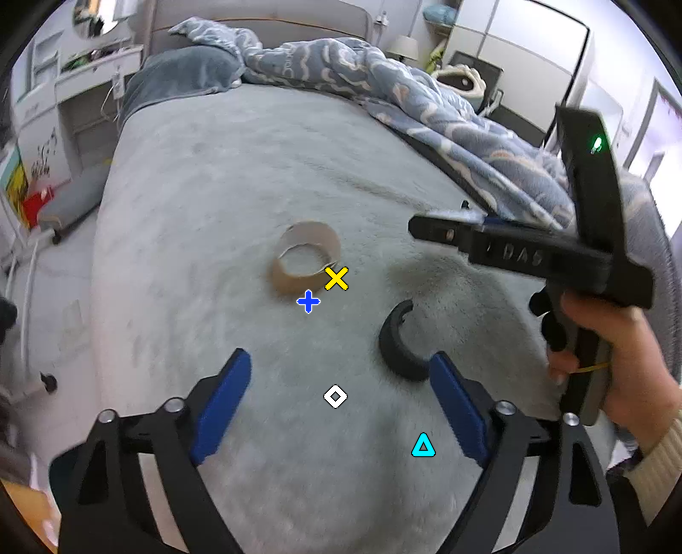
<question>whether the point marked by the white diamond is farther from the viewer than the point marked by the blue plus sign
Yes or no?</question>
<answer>no</answer>
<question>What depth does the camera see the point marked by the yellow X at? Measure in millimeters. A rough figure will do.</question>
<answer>187 mm</answer>
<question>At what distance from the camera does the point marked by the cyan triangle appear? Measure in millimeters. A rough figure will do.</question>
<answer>119 mm</answer>
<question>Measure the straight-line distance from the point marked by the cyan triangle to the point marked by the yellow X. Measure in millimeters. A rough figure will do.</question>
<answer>124 mm</answer>
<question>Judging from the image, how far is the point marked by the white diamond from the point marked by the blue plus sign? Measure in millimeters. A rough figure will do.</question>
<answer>64 mm</answer>
